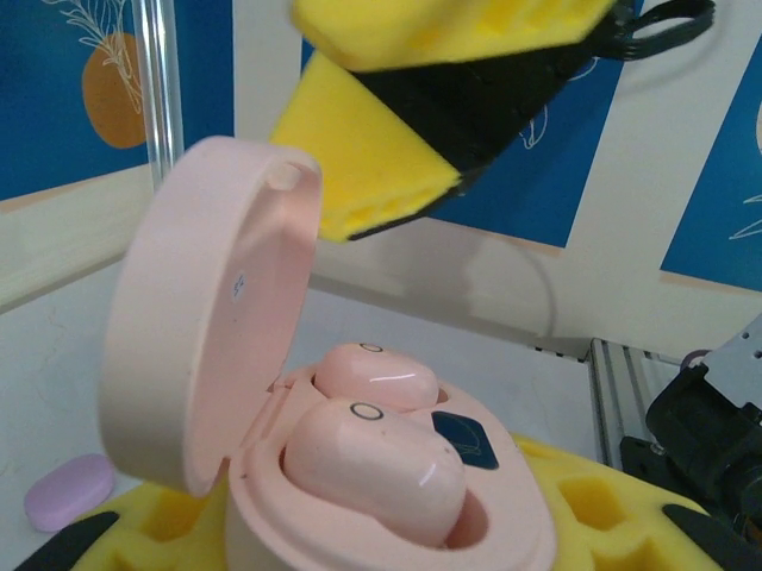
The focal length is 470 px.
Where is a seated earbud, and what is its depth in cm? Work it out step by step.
Position in the image: (358, 371)
Edges: (319, 364), (438, 389)
Size in the image = √((438 - 319)² + (389 - 364)²) = 122 px
Physical size ≈ 2.3 cm
Depth = focal length × physical size / size in the image = 470 × 2.3 / 122 = 8.9 cm
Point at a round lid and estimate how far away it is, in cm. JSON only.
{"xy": [212, 284], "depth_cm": 5.0}
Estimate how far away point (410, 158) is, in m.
0.13
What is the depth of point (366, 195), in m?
0.12
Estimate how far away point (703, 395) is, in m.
0.34
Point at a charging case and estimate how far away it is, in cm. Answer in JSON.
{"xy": [199, 407], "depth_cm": 5.5}
